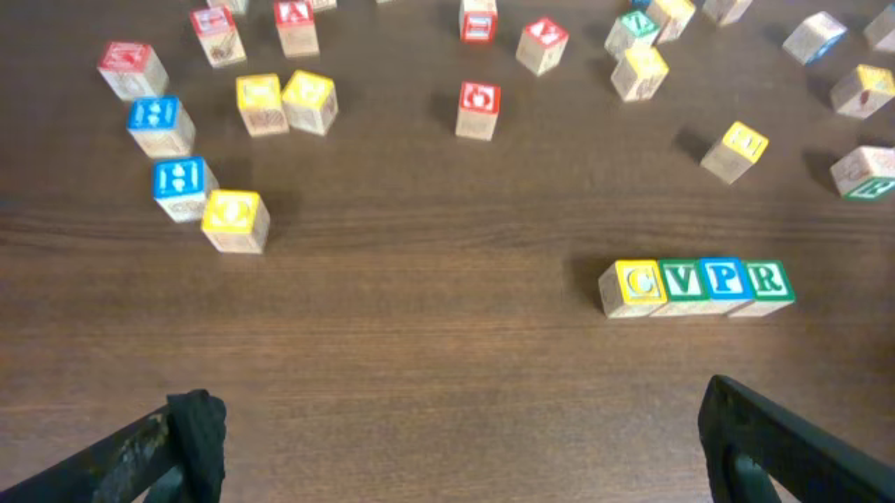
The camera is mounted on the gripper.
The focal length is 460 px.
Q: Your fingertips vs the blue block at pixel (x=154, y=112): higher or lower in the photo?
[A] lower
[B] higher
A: A
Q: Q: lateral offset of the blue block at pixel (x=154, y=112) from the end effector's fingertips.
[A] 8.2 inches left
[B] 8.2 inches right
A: A
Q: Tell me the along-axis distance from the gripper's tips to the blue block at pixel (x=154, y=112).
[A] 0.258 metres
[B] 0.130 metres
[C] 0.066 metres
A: A
